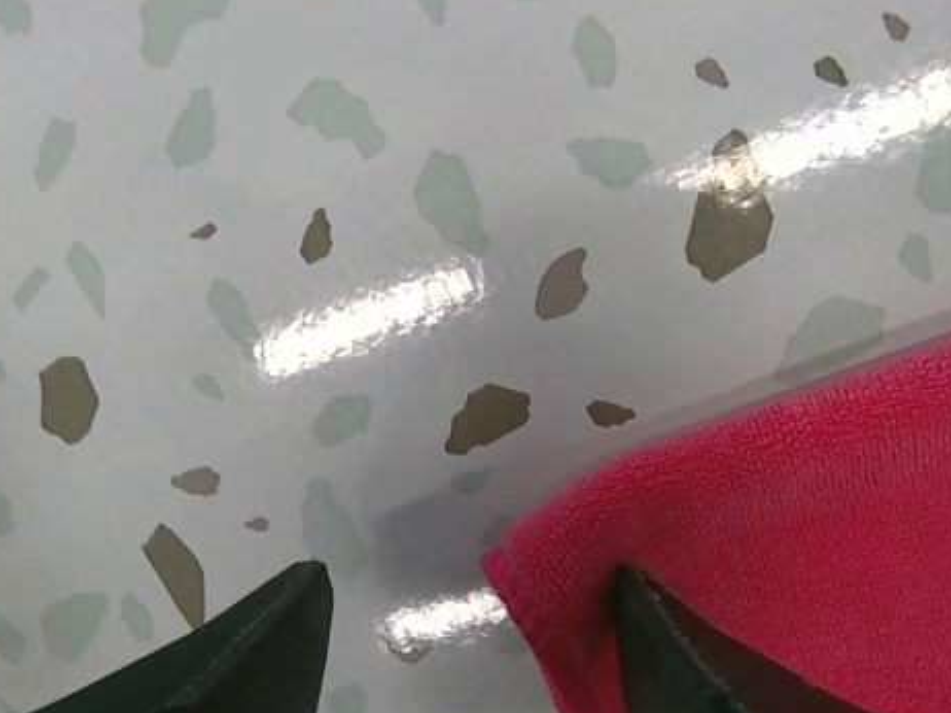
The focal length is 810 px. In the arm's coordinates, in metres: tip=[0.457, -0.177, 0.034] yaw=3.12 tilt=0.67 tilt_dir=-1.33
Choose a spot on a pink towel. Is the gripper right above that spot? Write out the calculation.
Pink towel: at (927, 530)
Going straight down, the gripper lands at: (480, 562)
Gap right in the picture ~ 0.082 m
Gap up in the picture ~ 0.011 m
Picture right, in the arm's axes = (cos(yaw), sin(yaw)) = (cos(3.12), sin(3.12)) = (-1.000, 0.022)
Picture up, in the arm's axes = (-sin(yaw), cos(yaw)) = (-0.022, -1.000)
Move = gap right * picture right + gap up * picture up = 0.082 * (-1.000, 0.022) + 0.011 * (-0.022, -1.000) = (-0.082, -0.009) m
New position = tip + move = (0.457, -0.177) + (-0.082, -0.009) = (0.375, -0.186) m
Length of the move = sqrt((-0.082)**2 + (-0.009)**2) = 0.082 m
Lined up (within 0.02 m)? 0.082 >= 0.02, so no
